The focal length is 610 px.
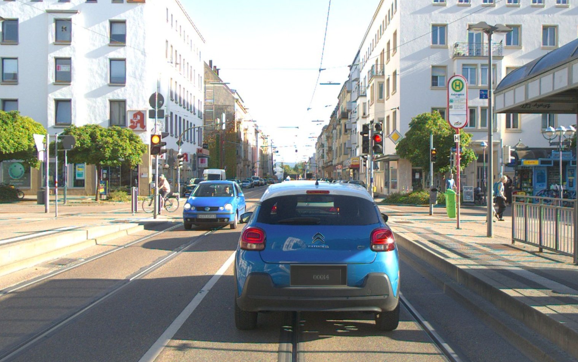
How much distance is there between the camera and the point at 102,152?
1524 inches

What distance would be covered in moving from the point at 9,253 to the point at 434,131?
31.7 metres

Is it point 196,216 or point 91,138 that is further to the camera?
point 91,138

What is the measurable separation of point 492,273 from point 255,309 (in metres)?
3.53

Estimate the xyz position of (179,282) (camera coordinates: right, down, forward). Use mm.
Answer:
(-1620, 1425, 9139)

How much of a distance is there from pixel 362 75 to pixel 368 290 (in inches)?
2943

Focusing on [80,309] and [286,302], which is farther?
[80,309]

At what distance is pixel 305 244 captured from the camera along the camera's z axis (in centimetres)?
588

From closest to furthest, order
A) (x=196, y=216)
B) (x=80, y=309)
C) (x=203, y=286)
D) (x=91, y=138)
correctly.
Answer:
1. (x=80, y=309)
2. (x=203, y=286)
3. (x=196, y=216)
4. (x=91, y=138)

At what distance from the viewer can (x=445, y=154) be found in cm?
3932

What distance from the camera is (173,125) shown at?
58582mm

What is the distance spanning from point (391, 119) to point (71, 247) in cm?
4345

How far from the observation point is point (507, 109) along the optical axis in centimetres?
879

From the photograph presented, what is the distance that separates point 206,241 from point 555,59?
10202 millimetres

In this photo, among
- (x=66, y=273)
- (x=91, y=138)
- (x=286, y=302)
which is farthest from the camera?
(x=91, y=138)

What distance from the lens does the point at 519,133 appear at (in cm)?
4885

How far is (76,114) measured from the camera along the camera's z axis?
49.1 metres

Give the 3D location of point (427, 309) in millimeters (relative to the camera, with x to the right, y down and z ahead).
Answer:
(1656, 1464, 7272)

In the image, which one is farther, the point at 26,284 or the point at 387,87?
the point at 387,87

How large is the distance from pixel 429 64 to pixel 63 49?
29137mm

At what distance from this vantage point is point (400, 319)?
19.9 feet

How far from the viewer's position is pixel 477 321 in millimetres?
6709

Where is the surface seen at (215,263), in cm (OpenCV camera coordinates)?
(-132, 142, 1112)
